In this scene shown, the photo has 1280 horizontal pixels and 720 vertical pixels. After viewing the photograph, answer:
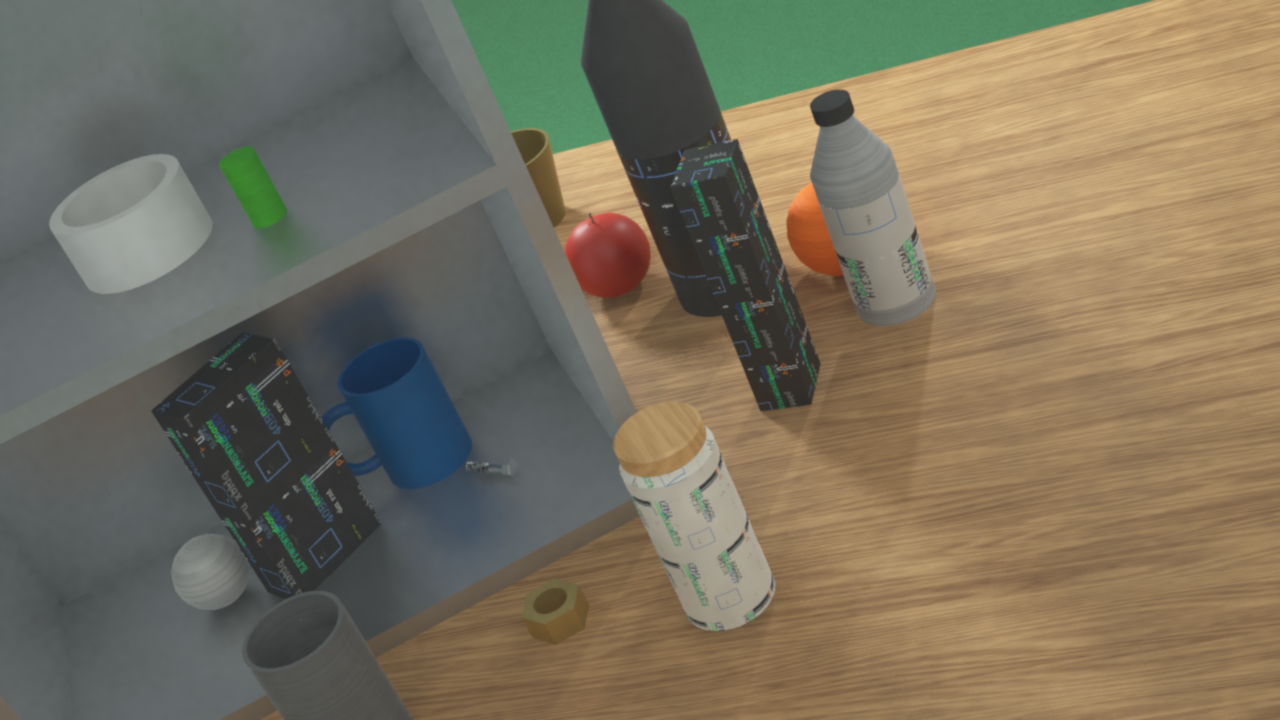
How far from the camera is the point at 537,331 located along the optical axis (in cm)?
143.8

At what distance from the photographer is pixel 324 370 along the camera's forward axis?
1389 millimetres

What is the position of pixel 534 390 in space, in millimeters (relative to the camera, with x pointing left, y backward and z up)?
(85, -1411, -25)

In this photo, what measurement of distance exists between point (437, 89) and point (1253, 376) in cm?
58.9

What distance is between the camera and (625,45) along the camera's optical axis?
1306 mm

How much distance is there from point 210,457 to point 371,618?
161 mm

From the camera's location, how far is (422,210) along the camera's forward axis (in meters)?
1.100

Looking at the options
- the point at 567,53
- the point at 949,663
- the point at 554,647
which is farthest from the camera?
the point at 567,53

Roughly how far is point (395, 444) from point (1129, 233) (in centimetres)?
58.0

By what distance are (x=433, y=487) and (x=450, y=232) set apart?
0.200 meters

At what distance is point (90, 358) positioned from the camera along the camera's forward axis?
1.086 metres

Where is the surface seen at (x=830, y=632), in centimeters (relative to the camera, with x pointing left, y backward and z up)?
(-11.9, -109.8, -17.1)

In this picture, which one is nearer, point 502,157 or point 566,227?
point 502,157

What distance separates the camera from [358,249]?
1097mm

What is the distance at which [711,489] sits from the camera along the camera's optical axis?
1.070 meters

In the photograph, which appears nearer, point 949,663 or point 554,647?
point 949,663

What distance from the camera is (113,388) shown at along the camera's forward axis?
1336 millimetres
